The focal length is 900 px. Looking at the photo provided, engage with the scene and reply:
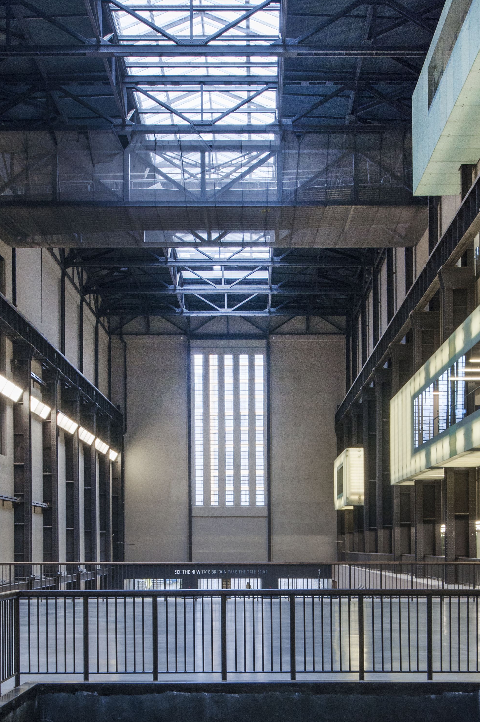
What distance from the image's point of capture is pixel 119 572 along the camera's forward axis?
41.3 meters

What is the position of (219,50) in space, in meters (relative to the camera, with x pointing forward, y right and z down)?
(29.68, -0.63, -9.83)

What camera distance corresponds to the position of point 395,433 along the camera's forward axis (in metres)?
40.6

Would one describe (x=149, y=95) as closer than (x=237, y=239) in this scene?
Yes

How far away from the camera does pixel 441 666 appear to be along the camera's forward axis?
39.4 feet

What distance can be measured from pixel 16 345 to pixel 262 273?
22.4 m

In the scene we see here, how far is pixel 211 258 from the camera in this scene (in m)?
53.8

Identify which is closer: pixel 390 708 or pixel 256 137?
pixel 390 708

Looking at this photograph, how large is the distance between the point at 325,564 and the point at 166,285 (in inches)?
1660

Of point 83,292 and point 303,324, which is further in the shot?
point 303,324

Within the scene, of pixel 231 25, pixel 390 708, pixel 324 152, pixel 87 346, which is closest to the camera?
pixel 390 708

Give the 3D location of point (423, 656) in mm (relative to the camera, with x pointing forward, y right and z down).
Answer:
(13331, 2794, 4505)

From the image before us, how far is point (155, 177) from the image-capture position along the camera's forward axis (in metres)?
35.2

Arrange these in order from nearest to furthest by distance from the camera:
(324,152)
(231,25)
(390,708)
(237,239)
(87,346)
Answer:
1. (390,708)
2. (231,25)
3. (324,152)
4. (237,239)
5. (87,346)

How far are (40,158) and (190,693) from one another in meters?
28.2

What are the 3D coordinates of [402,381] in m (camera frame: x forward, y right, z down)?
(42.01, 7.61, 1.01)

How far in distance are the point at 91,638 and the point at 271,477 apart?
47576mm

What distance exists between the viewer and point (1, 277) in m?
38.9

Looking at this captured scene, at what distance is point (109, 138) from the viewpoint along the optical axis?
3908 cm

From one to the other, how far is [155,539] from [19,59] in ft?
124

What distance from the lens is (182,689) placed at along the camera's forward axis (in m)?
11.4

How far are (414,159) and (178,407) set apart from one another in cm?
3694

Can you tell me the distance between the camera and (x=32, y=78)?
118 ft
